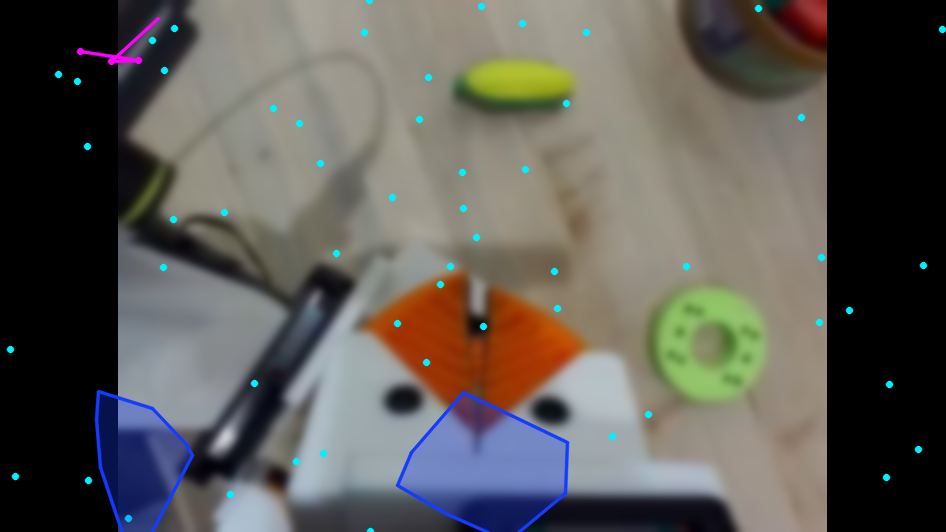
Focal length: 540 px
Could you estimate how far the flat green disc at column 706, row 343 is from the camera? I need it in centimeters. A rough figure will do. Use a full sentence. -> The distance between the lens and the flat green disc at column 706, row 343 is 44 centimeters.
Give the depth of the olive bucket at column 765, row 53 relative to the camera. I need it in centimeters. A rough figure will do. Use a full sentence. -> From the viewpoint of this photo, the olive bucket at column 765, row 53 is 37 centimeters away.
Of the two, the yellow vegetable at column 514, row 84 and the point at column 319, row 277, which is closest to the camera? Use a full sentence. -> Between the yellow vegetable at column 514, row 84 and the point at column 319, row 277, the lens is nearest to the point at column 319, row 277.
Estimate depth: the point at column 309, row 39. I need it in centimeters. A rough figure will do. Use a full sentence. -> From where the picture was taken, the point at column 309, row 39 is about 41 centimeters away.
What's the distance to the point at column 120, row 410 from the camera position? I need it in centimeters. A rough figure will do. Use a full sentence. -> Relative to the camera, the point at column 120, row 410 sits at a depth of 17 centimeters.
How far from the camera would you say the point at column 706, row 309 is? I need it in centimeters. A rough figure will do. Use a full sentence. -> In this image, the depth of the point at column 706, row 309 is roughly 42 centimeters.
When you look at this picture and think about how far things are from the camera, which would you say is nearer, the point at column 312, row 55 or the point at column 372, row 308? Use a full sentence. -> Checking the point at column 312, row 55 against the point at column 372, row 308, the one with less depth is the point at column 372, row 308.
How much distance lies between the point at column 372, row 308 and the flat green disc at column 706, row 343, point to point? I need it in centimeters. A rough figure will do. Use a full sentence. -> Measured in 3D, the distance from the point at column 372, row 308 to the flat green disc at column 706, row 343 is 32 centimeters.
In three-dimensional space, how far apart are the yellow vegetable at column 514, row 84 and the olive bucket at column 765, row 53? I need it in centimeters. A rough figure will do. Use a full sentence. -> As the crow flies, the yellow vegetable at column 514, row 84 to the olive bucket at column 765, row 53 is 17 centimeters.
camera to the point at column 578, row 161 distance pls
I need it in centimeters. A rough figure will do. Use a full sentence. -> Along the camera's viewing axis, the point at column 578, row 161 is 43 centimeters out.
